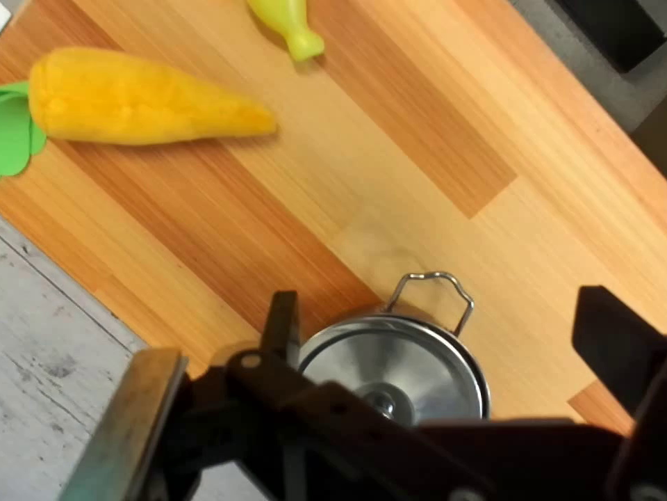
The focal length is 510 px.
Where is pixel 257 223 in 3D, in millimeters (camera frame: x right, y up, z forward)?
(-39, 14, 265)

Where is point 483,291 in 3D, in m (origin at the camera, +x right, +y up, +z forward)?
(0.078, -0.021, 0.262)

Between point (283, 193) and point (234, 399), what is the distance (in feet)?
0.537

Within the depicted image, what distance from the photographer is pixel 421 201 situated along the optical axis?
25.4 cm

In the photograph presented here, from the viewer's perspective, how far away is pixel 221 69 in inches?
9.75

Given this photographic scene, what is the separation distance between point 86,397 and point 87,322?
0.049 m

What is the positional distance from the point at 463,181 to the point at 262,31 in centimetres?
12.0

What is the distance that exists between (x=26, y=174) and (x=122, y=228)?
0.183ft

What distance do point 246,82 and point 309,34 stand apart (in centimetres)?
4.1

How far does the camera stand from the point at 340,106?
0.247m

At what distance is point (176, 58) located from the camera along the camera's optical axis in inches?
9.79

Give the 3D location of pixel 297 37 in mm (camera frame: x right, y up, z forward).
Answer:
(-16, 93, 224)

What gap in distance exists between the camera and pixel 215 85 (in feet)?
0.775

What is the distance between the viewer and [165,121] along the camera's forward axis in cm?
22.7

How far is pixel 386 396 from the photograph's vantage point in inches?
9.82

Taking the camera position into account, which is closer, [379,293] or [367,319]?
[367,319]

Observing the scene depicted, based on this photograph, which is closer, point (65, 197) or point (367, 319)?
point (367, 319)

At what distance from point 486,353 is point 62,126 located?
0.757ft

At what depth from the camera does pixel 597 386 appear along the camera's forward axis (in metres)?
0.269

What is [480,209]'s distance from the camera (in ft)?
0.826

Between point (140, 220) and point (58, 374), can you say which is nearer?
point (58, 374)
